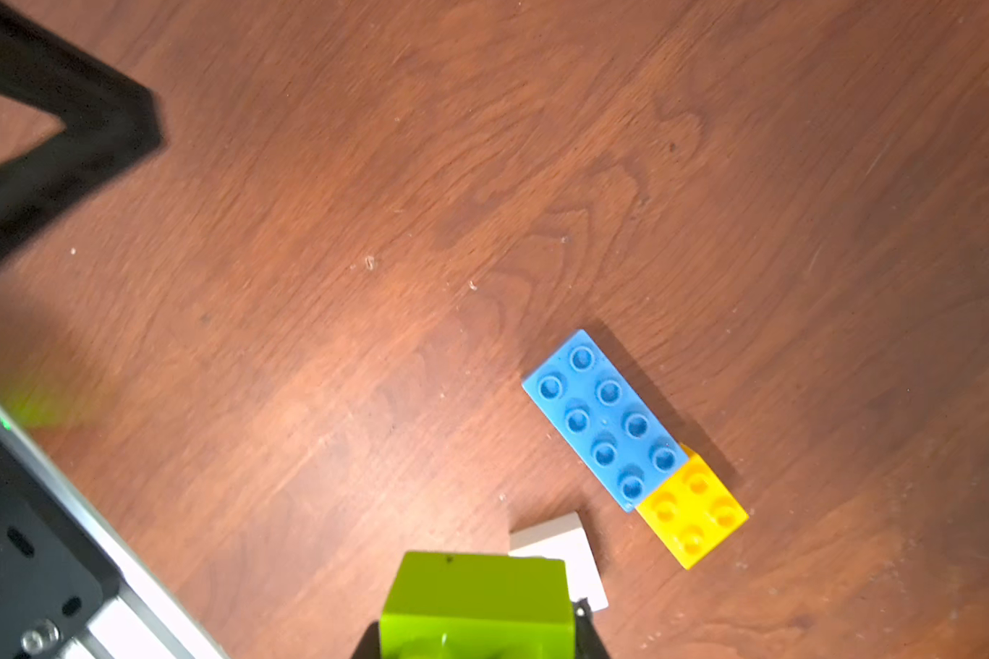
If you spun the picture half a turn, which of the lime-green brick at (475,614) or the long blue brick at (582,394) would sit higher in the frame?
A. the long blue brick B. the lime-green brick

B

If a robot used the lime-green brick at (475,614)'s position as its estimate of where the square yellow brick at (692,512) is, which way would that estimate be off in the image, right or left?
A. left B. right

A

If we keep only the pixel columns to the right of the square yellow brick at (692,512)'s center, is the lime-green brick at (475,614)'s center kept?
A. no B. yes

A

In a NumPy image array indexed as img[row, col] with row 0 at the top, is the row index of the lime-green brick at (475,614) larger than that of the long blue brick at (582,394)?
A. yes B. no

A

